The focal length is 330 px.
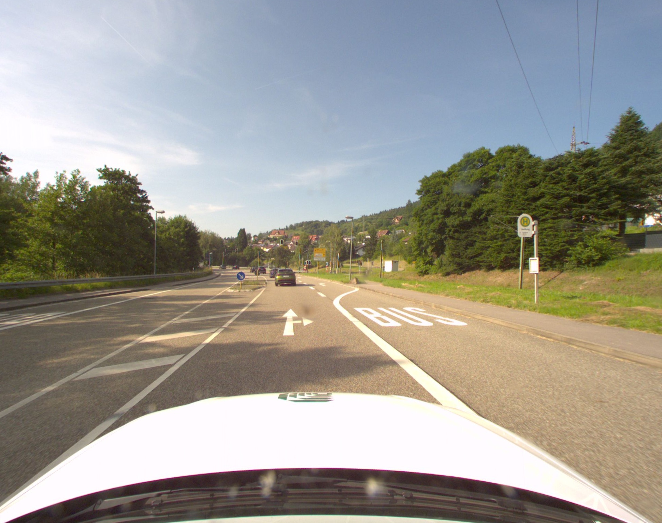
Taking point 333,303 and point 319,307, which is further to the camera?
point 333,303

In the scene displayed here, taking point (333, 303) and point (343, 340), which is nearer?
point (343, 340)

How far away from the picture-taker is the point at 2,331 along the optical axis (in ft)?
26.3

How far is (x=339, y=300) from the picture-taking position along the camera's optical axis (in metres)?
16.3

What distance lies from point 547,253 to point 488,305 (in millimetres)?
28910

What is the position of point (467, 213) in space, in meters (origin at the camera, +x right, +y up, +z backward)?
(18.71, 6.62, -48.29)

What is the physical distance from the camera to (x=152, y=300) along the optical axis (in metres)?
16.3

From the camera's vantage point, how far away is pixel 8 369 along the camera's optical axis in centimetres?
488

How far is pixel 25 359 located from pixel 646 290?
116ft

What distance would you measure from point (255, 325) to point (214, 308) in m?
4.45

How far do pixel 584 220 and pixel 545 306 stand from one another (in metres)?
32.2

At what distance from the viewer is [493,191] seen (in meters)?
50.1

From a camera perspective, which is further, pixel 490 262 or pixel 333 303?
pixel 490 262

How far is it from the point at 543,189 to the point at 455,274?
1813 centimetres

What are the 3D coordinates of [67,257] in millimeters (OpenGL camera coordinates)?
(-18999, 294, -22132)

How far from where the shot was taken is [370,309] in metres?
12.4

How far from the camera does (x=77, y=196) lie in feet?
75.3

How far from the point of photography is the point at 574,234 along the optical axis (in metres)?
34.9

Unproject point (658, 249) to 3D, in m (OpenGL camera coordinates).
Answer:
(27.72, 0.98, -31.13)

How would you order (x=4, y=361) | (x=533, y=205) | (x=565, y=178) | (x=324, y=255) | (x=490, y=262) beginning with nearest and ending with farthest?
(x=4, y=361) < (x=565, y=178) < (x=533, y=205) < (x=490, y=262) < (x=324, y=255)

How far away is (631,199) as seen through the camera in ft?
125

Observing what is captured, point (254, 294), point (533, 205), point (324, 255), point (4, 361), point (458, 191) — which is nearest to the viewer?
point (4, 361)

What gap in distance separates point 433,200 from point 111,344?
5572 centimetres
